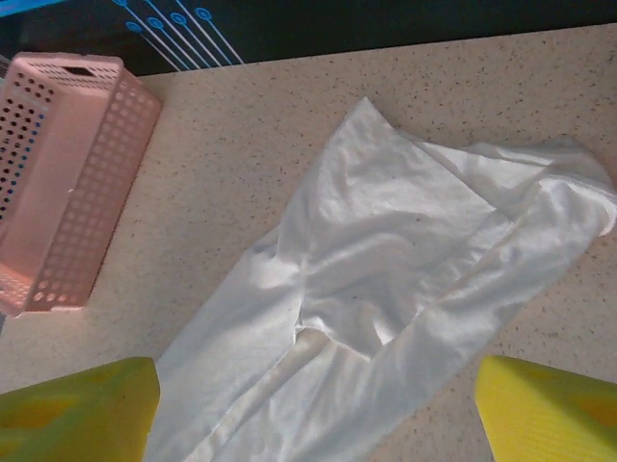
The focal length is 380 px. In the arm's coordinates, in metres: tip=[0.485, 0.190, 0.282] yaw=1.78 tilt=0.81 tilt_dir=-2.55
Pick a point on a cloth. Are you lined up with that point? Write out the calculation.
Cloth: pixel (410, 244)
Going straight down, the gripper lands at: (426, 351)
Error right in the picture ~ -0.006 m
Error up in the picture ~ 0.097 m
Picture right, in the arm's axes = (cos(yaw), sin(yaw)) = (cos(1.78), sin(1.78)) = (-0.208, 0.978)
Picture up, in the arm's axes = (-sin(yaw), cos(yaw)) = (-0.978, -0.208)
Move = error right * picture right + error up * picture up = -0.006 * (-0.208, 0.978) + 0.097 * (-0.978, -0.208) = (-0.094, -0.026) m
New position = tip + move = (0.485, 0.190) + (-0.094, -0.026) = (0.391, 0.164) m
Length of the move = sqrt((-0.094)**2 + (-0.026)**2) = 0.098 m
Lined up (within 0.02 m)? 0.098 >= 0.02, so no
